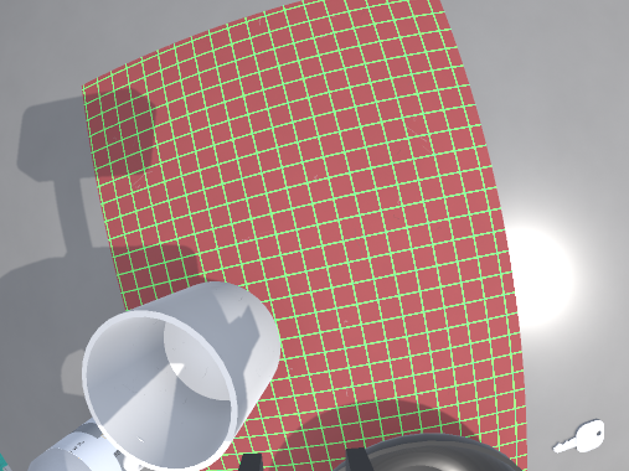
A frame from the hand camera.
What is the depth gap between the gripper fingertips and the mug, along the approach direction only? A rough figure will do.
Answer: 6in
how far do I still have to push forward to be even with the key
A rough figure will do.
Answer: 4in
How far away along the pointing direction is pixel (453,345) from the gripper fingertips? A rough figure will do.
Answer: 5in
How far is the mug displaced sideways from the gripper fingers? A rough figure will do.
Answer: Left 3in
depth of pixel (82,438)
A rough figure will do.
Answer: 10in
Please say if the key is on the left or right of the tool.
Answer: Right
